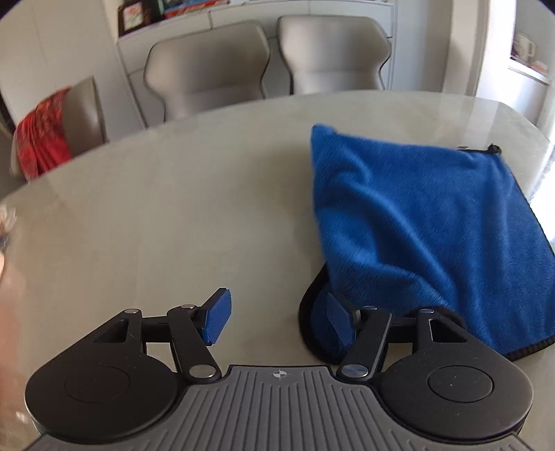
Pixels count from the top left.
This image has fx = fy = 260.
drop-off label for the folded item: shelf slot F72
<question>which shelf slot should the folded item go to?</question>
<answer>it should go to shelf slot F72.</answer>
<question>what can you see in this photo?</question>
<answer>there's a blue cloth with dark edging on a pale table, some chairs around it, and a black gripper in front.</answer>
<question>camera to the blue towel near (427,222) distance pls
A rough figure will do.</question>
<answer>0.21 meters</answer>
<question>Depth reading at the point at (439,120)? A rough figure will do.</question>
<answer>0.36 meters</answer>
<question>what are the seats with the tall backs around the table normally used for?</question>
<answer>sitting on</answer>
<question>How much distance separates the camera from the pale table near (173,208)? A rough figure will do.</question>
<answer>0.28 meters</answer>
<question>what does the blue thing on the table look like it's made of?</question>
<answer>it looks like it's made of soft fabric.</answer>
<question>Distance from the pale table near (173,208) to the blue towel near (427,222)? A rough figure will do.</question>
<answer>0.27 meters</answer>
